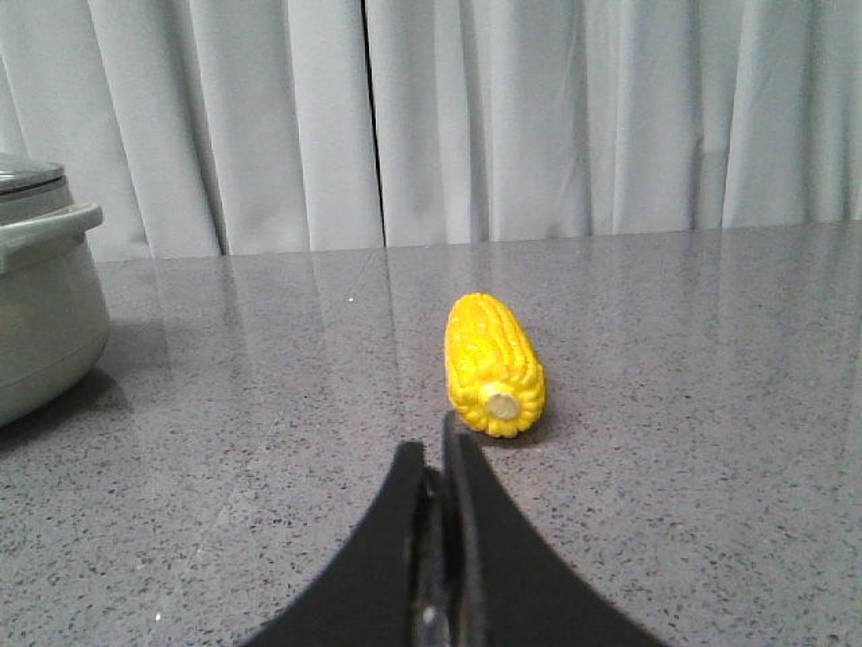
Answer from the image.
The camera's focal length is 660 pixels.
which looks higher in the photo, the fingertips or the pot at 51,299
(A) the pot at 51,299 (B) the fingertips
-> A
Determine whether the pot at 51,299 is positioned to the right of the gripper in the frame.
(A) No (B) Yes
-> A
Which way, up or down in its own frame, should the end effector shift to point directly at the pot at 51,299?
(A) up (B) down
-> B
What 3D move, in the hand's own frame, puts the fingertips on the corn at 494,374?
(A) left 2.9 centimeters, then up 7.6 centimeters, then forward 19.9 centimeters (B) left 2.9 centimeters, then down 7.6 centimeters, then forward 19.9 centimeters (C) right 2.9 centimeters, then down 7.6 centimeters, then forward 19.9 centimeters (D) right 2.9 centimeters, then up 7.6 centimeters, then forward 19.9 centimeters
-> C
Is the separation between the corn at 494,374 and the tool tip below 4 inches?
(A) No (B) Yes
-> A
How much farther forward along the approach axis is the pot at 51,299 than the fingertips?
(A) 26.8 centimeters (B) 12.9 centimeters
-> A
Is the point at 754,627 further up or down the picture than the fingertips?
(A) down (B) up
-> A
